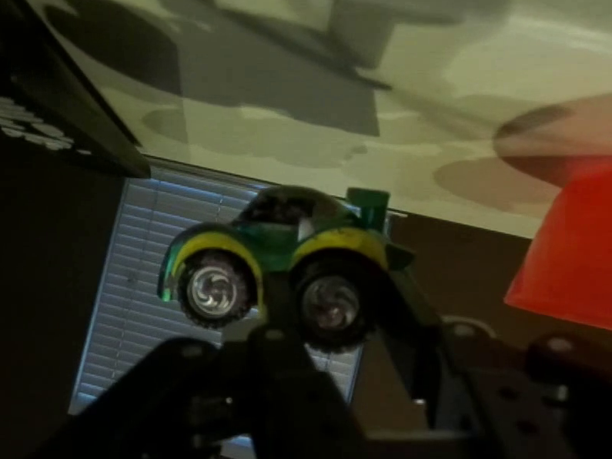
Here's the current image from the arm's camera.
Less than 20 centimeters between the lens and point (538, 442)? Reply YES or NO. YES
When you look at this photo, can you tell me which of the two, point (355, 16) or point (126, 320), is positioned farther away from the camera that took it? point (126, 320)
I want the one farther from the camera, point (542, 158) or point (53, 231). point (53, 231)
What depth would a depth sensor at the camera report for point (530, 100)? 15.2 centimeters
